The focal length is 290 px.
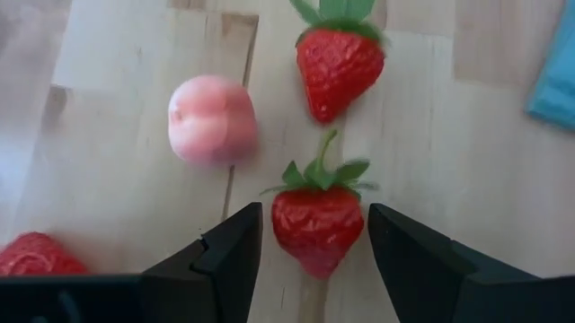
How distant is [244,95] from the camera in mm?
108

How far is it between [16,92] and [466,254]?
0.597 feet

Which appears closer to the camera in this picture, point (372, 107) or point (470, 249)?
point (470, 249)

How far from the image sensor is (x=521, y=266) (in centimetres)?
11.2

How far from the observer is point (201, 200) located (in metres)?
0.120

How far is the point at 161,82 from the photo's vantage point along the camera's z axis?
0.420 feet

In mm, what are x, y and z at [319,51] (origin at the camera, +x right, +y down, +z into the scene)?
(10, -40, 103)

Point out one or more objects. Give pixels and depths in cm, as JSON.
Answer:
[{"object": "red strawberry", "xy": [316, 227], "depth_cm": 8.8}, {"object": "pink fruit", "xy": [213, 120], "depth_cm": 10.0}]

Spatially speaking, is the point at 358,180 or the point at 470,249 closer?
the point at 470,249

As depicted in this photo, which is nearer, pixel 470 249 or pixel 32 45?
pixel 470 249

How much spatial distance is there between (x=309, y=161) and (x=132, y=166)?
75 millimetres

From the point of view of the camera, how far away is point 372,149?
0.397ft

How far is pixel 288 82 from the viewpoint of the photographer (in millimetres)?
126

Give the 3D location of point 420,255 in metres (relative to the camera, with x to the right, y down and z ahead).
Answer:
(0.032, 0.022, 0.072)

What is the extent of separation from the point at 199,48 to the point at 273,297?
111 millimetres

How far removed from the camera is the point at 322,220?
88 millimetres

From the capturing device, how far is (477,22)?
0.127m

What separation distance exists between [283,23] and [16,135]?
127 millimetres
